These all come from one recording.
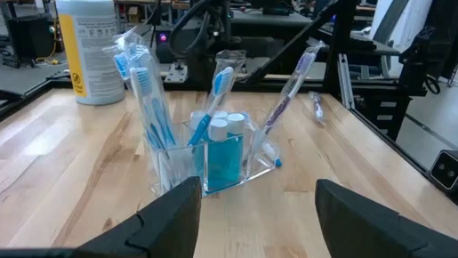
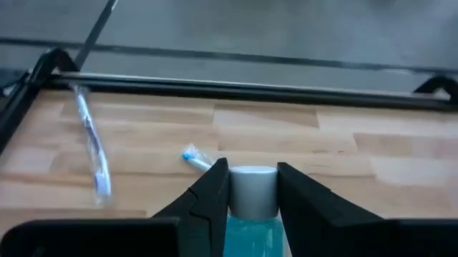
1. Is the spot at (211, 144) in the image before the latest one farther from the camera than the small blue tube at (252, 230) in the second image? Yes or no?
yes
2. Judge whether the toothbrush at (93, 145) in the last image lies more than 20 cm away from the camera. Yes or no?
yes
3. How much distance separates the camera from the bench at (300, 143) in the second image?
35.6 cm
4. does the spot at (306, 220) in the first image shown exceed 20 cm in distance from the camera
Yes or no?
yes
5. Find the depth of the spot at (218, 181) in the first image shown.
39.2 cm
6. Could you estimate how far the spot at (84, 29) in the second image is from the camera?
176.2 cm
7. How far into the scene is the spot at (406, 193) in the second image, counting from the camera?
32.6 cm
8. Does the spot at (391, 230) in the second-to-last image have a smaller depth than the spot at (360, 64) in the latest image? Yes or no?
yes
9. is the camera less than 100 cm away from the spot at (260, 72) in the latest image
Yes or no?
no
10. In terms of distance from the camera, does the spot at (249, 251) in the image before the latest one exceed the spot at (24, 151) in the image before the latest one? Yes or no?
no
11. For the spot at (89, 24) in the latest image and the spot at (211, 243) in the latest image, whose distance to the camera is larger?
the spot at (89, 24) in the latest image
